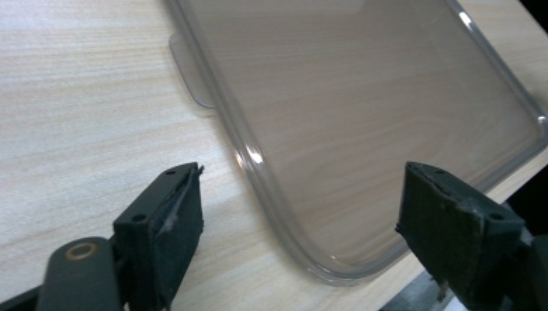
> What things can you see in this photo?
A clear plastic lid, a tabletop and black gripper fingers
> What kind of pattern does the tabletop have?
Pale wood grain
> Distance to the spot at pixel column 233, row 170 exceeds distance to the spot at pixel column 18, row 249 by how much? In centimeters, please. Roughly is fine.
Roughly 4 cm
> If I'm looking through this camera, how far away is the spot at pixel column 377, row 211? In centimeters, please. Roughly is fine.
Roughly 16 cm
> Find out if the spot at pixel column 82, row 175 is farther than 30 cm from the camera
No
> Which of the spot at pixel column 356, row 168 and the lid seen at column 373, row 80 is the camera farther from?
The lid seen at column 373, row 80
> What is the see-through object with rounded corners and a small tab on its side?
It looks like a clear plastic container lid.
